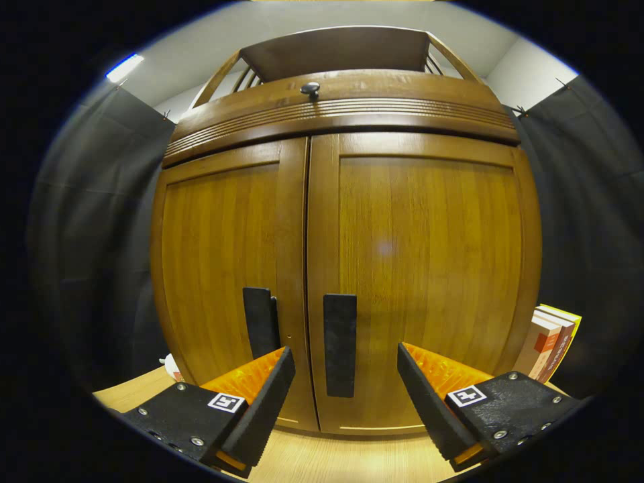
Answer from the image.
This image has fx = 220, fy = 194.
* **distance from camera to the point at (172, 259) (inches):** 11.0
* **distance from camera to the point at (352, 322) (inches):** 7.7
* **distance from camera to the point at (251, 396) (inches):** 3.0
